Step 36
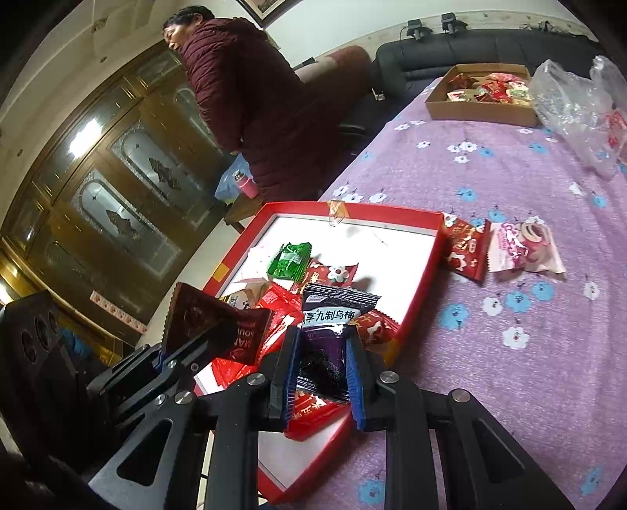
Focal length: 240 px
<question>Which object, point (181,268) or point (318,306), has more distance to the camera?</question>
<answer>Point (181,268) is more distant.</answer>
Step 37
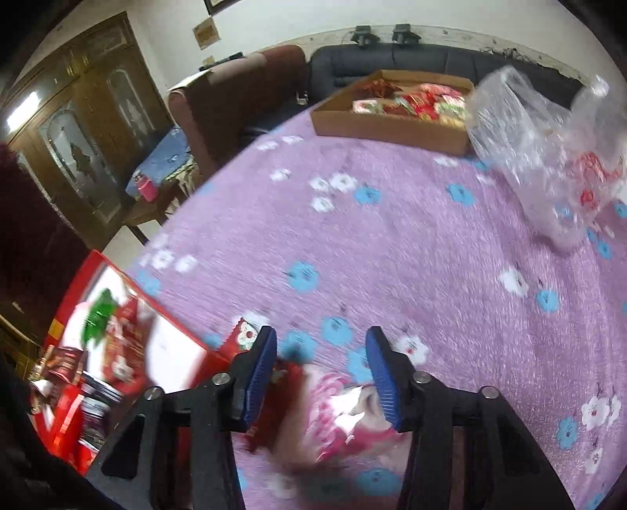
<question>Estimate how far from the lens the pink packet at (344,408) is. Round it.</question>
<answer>9cm or so.</answer>
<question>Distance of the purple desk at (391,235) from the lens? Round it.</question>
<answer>16cm or so.</answer>
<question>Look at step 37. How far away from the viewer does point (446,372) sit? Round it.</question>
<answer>10cm.</answer>
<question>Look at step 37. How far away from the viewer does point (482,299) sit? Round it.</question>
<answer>The camera is 12cm from point (482,299).</answer>
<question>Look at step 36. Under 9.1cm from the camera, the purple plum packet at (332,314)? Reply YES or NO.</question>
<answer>NO.</answer>
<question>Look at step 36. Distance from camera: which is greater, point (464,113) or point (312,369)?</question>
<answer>point (464,113)</answer>
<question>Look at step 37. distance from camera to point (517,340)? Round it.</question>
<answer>Close to 10cm.</answer>
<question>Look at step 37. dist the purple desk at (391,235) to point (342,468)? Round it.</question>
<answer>Around 14cm.</answer>
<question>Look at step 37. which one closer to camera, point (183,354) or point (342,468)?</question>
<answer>It looks like point (342,468) is nearer.</answer>
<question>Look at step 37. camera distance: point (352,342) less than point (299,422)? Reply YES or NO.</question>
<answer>NO.</answer>
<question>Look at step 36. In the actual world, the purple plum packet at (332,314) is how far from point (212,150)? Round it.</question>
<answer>About 323cm, straight-line.</answer>
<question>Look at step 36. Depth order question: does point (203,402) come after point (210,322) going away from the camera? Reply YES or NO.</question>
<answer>NO.</answer>
